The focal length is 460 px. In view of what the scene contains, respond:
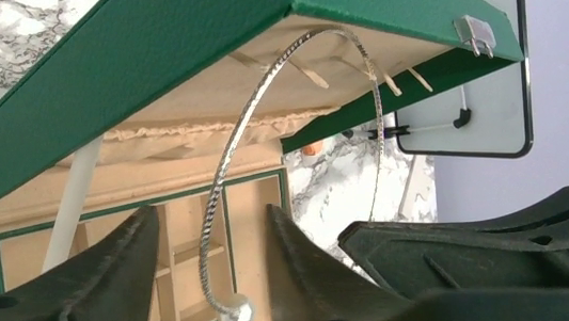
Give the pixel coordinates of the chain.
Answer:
[242,124]

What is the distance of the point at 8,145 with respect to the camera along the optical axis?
141 millimetres

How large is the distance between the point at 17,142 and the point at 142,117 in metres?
0.05

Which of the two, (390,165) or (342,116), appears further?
(390,165)

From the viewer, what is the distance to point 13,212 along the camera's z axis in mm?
188

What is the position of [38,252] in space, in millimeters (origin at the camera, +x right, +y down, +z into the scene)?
(-113, 42, 201)

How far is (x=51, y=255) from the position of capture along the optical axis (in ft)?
0.46

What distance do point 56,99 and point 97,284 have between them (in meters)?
0.07

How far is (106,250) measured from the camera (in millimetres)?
99

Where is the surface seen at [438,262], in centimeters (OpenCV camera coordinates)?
(6.7, 4.5, 21.2)

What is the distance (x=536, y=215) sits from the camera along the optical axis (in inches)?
9.06

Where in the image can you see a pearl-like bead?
(237, 314)

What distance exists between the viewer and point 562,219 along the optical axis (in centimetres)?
22.7

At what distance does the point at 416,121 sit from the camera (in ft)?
1.99

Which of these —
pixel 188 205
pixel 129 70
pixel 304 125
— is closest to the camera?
pixel 129 70

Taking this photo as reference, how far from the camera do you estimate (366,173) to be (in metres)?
0.61

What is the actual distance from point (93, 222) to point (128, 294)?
149mm

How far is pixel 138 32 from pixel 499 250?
180mm

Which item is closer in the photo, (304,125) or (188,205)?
(188,205)
